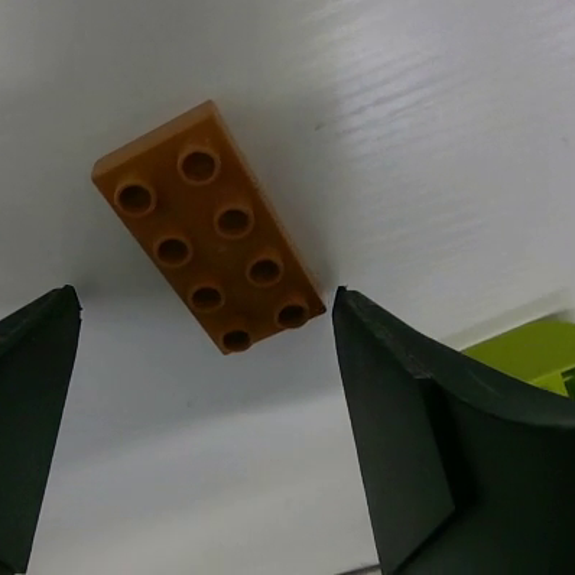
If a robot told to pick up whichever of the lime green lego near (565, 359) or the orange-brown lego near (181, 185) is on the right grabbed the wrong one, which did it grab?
The orange-brown lego.
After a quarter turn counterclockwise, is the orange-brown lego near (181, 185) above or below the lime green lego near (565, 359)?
Below.
